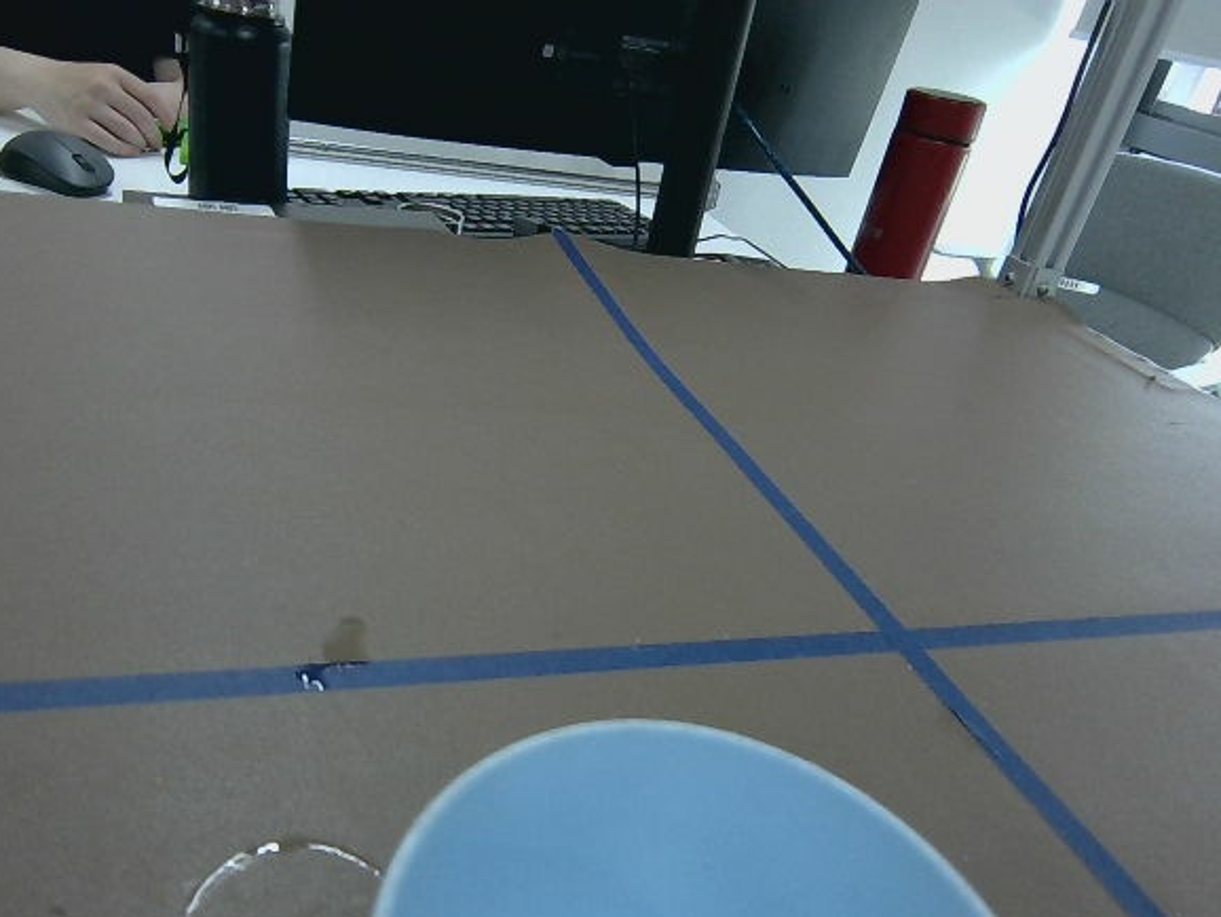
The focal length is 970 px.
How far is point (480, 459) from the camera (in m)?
0.373
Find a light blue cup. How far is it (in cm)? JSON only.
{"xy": [615, 867], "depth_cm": 14.5}
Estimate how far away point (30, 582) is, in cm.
26.6
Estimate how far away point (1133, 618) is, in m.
0.363
